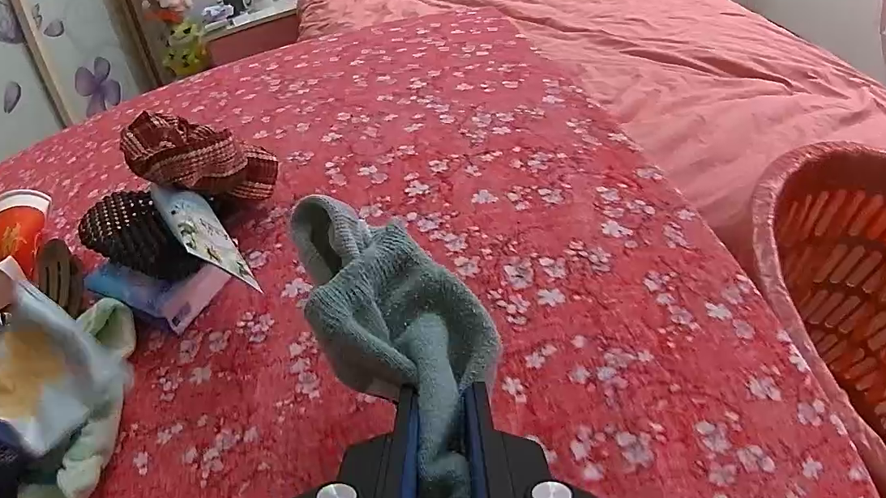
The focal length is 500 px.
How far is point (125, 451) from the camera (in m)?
0.157
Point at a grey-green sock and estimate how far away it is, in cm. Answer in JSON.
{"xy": [402, 317], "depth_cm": 12.0}
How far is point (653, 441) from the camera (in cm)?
14.2
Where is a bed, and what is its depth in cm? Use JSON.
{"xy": [609, 268], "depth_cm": 19.5}
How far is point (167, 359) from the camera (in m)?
0.188
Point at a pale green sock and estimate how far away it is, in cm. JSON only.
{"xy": [88, 453], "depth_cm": 14.1}
